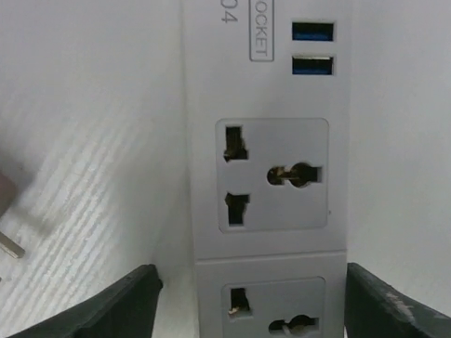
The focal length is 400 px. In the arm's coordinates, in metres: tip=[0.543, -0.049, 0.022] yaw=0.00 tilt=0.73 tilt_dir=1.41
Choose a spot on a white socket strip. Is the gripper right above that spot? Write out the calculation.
White socket strip: pixel (268, 45)
Going straight down, the gripper lands at: (248, 272)
Gap right in the picture ≈ 0.002 m
Gap up in the picture ≈ 0.073 m
Picture right, in the arm's axes = (cos(yaw), sin(yaw)) = (cos(0.00), sin(0.00)) = (1.000, 0.000)
Picture up, in the arm's axes = (-sin(yaw), cos(yaw)) = (0.000, 1.000)
Move = gap right × picture right + gap up × picture up = 0.002 × (1.000, 0.000) + 0.073 × (0.000, 1.000) = (0.002, 0.073) m
Target = tip + move = (0.543, -0.049) + (0.002, 0.073) = (0.545, 0.024) m
Length of the move = √(0.002² + 0.073²) = 0.073 m
Lined up (within 0.02 m)? 0.073 ≥ 0.02, so no
